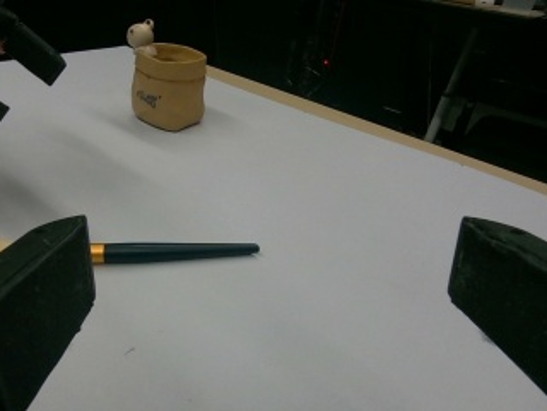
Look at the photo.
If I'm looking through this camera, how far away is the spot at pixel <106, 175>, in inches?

Approx. 12.5 inches

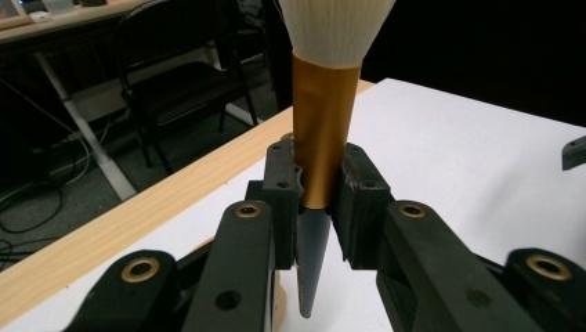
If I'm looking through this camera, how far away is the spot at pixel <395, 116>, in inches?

Approx. 19.3 inches

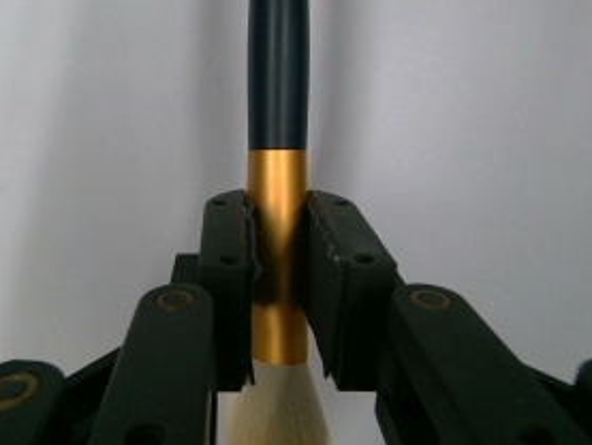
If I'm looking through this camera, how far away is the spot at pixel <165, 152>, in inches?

Approx. 5.4 inches

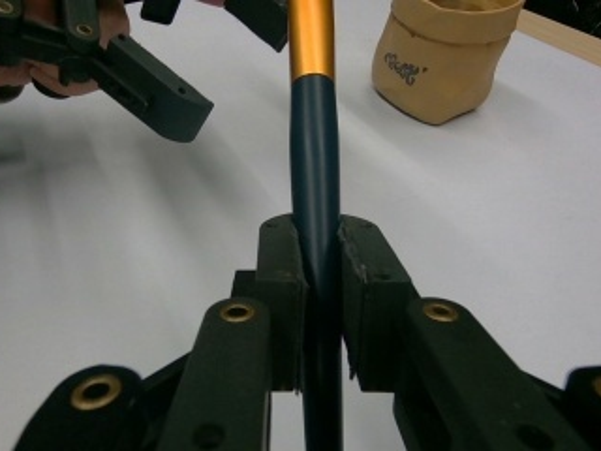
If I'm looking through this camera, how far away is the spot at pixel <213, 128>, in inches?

Approx. 11.2 inches

